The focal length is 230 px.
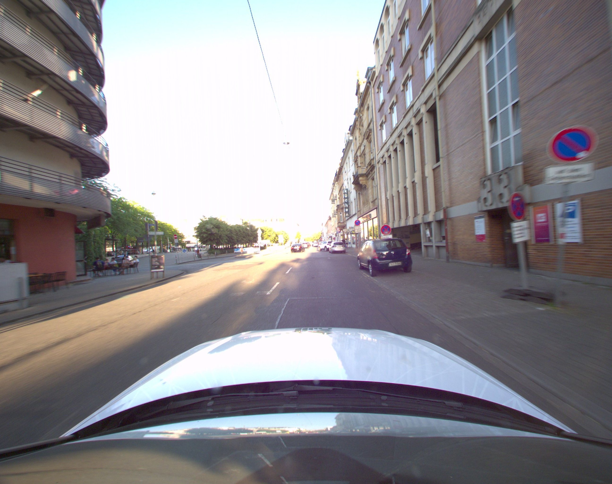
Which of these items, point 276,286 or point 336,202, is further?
point 336,202

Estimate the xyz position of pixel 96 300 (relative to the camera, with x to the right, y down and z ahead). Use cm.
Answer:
(-762, 209, 816)

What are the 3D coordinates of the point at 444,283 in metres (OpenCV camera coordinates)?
(4.05, 1.28, 6.90)

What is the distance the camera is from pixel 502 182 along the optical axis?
748 cm

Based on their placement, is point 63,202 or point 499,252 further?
point 63,202

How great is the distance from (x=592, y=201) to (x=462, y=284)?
10.7 feet

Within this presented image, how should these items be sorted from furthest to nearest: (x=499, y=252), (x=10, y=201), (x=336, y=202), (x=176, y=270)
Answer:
(x=336, y=202), (x=176, y=270), (x=10, y=201), (x=499, y=252)

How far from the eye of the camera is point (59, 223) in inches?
444

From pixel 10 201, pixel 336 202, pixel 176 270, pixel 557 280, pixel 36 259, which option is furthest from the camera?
pixel 336 202

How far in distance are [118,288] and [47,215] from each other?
5.22 m

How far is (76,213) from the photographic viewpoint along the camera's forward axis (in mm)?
12412

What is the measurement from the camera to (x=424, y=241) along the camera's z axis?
44.7ft

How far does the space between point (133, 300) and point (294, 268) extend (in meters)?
7.47

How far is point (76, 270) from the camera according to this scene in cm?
1246

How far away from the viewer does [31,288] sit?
717 centimetres

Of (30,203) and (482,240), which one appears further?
(30,203)

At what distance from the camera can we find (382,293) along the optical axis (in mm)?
6613

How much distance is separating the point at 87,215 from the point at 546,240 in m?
20.7

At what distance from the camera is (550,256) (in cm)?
628

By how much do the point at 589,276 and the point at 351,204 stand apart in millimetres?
33449

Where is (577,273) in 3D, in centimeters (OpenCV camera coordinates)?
(659, 80, 565)

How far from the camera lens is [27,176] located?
887 centimetres

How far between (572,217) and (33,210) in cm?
1946
